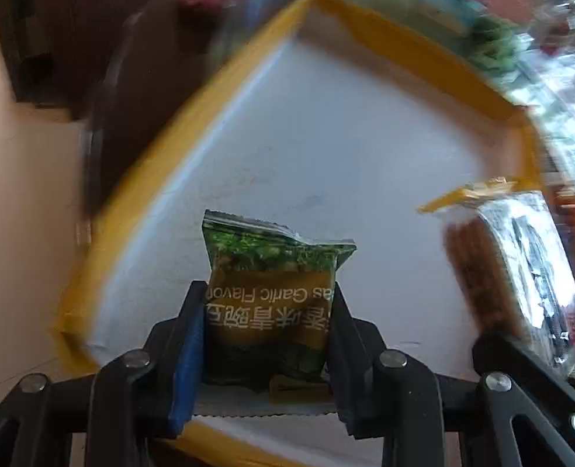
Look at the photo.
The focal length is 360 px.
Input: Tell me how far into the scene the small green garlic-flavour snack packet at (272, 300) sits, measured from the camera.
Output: 10 cm
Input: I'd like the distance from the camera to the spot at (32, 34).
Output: 80 cm
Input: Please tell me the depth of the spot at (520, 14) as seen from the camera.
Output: 59 cm
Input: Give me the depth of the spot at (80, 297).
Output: 11 cm
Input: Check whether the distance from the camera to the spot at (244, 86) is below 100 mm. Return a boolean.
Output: false
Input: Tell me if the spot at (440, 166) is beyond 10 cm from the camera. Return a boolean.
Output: true
